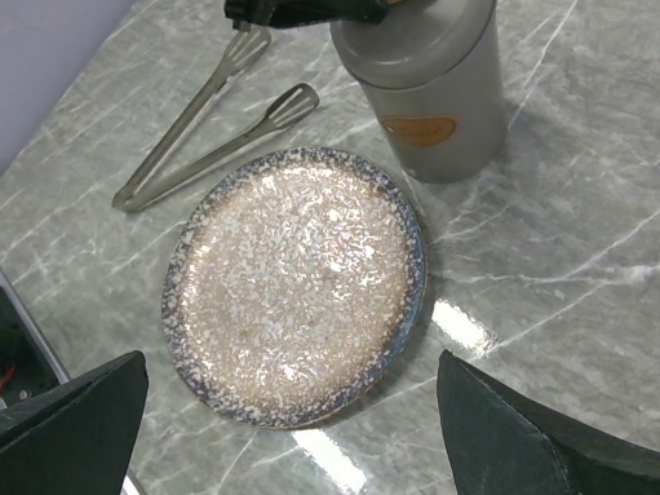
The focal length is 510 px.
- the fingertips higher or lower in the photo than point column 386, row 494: Higher
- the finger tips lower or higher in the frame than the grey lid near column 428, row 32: Lower
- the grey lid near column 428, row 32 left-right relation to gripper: Right
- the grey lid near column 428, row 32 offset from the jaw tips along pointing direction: 25 centimetres
